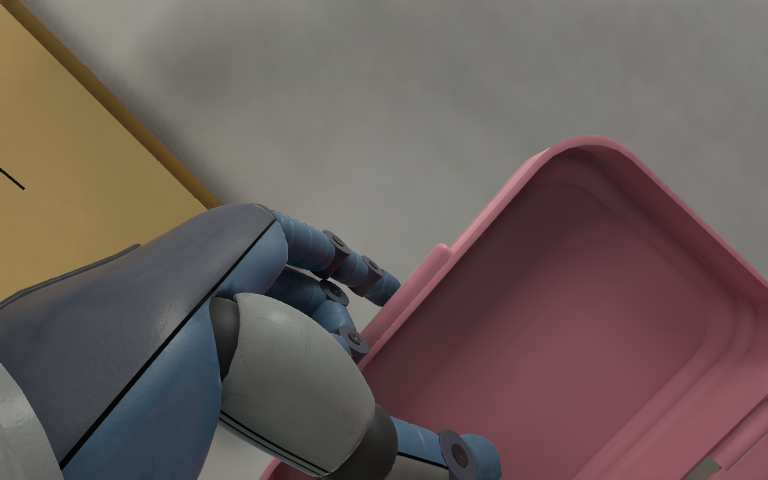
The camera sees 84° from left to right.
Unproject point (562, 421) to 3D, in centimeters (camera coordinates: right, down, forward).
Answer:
(8.5, 8.6, 20.3)

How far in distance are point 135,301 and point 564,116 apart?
1.150ft

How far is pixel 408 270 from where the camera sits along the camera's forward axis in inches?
14.19

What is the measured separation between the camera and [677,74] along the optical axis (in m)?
0.338

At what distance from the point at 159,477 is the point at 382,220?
304mm

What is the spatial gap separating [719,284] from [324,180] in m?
0.268

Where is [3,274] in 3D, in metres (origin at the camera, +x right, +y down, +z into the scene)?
(-0.269, 0.024, 0.302)

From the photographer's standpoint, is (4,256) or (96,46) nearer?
(4,256)

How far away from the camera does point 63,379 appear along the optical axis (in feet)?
0.174

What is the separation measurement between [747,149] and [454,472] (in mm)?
385

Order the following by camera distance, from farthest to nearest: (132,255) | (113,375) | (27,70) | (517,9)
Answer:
(517,9) → (27,70) → (132,255) → (113,375)

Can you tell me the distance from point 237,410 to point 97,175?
0.287m

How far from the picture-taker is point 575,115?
0.344m

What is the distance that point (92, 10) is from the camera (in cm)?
35.0

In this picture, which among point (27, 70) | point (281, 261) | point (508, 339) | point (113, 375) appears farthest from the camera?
point (27, 70)

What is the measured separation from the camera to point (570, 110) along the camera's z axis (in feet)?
1.126

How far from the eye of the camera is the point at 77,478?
1.92 inches

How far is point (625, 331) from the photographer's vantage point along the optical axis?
19.6 centimetres

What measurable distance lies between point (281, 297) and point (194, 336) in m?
0.070

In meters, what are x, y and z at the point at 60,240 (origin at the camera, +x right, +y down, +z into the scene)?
(-0.225, 0.000, 0.298)

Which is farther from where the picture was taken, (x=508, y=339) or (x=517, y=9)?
(x=517, y=9)

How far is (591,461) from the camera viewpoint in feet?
0.677
